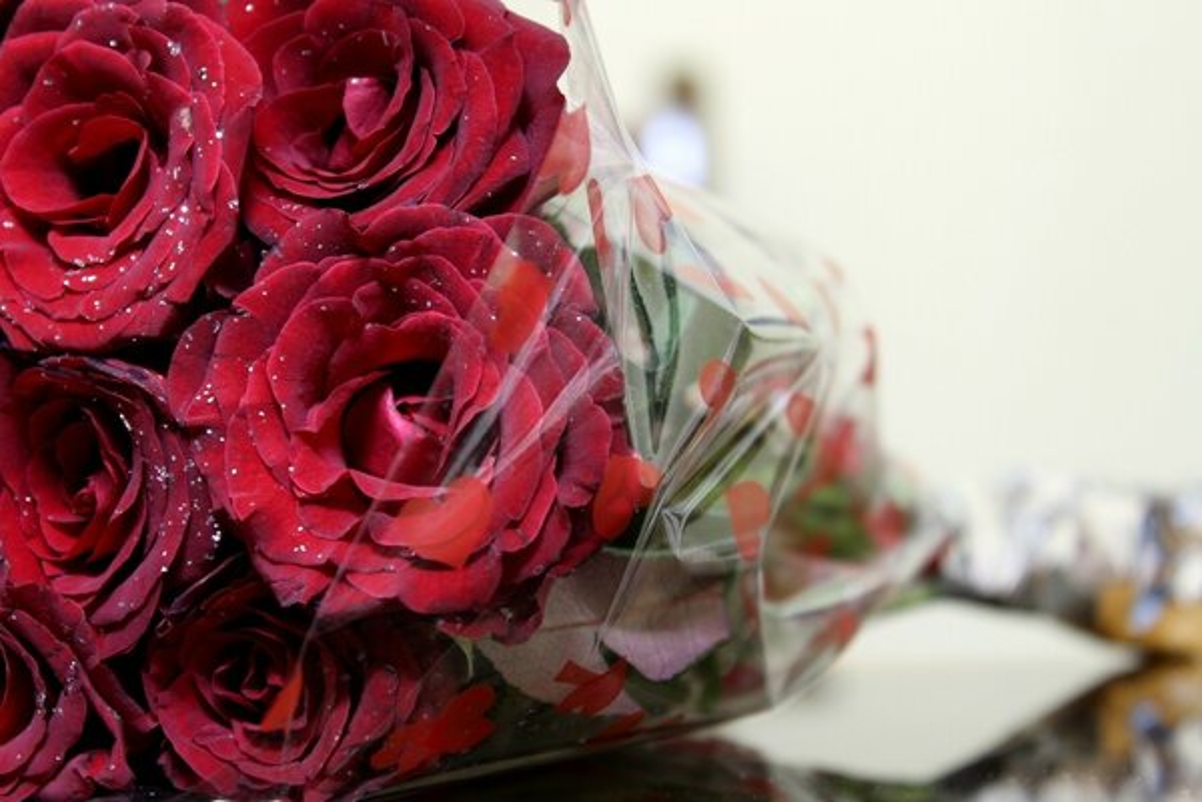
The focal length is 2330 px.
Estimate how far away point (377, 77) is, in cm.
46.9
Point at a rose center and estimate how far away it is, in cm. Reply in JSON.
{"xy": [397, 426], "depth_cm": 44.1}
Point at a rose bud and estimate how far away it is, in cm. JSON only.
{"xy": [409, 416], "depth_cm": 44.3}
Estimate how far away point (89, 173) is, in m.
0.48
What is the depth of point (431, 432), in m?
0.44
